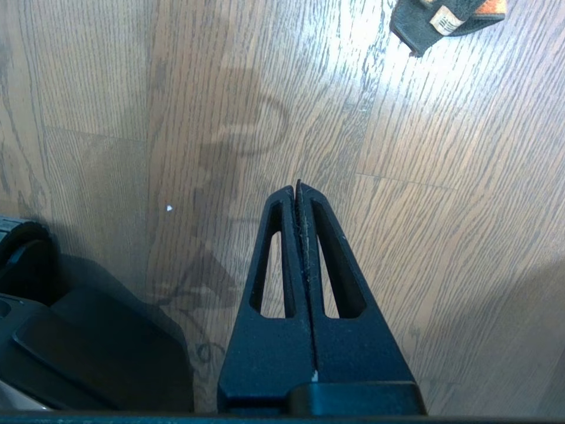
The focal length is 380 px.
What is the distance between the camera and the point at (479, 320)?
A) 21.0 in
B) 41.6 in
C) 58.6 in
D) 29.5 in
A)
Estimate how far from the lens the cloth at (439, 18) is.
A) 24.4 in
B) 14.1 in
B)
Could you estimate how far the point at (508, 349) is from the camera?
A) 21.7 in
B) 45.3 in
A)
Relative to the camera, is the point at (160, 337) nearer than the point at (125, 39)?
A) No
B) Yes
A)
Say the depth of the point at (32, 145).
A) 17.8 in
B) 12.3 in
A)
